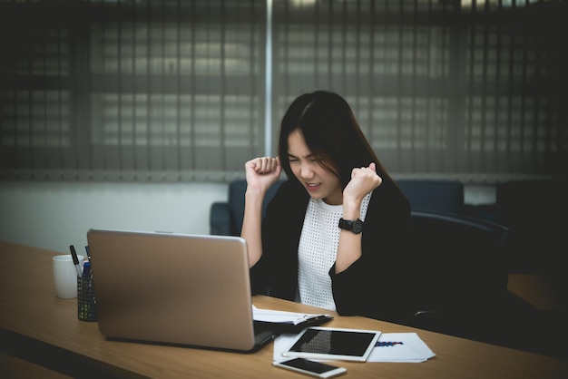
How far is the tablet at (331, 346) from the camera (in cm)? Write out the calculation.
Edge pixels: (283, 354), (380, 332)
Actual size across the view ≈ 18.9 cm
Size in pixels = sqrt((380 - 283)^2 + (354 - 332)^2) = 99 px
Focal length ≈ 590 px
Depth = focal length * actual size / size in pixels = 590 * 18.9 / 99 = 112.6 cm
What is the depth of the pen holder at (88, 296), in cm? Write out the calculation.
Edge pixels: (86, 277), (87, 321)
Actual size across the view ≈ 9.7 cm
Size in pixels = sqrt((87 - 86)^2 + (321 - 277)^2) = 44 px
Depth = focal length * actual size / size in pixels = 590 * 9.7 / 44 = 130.1 cm
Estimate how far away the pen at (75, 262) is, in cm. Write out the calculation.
Edge pixels: (70, 244), (80, 276)
Actual size across the view ≈ 8.0 cm
Size in pixels = sqrt((80 - 70)^2 + (276 - 244)^2) = 34 px
Depth = focal length * actual size / size in pixels = 590 * 8.0 / 34 = 138.8 cm
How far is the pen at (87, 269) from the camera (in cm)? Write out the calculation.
Edge pixels: (88, 260), (86, 277)
Actual size across the view ≈ 3.8 cm
Size in pixels = sqrt((88 - 86)^2 + (277 - 260)^2) = 17 px
Depth = focal length * actual size / size in pixels = 590 * 3.8 / 17 = 131.9 cm
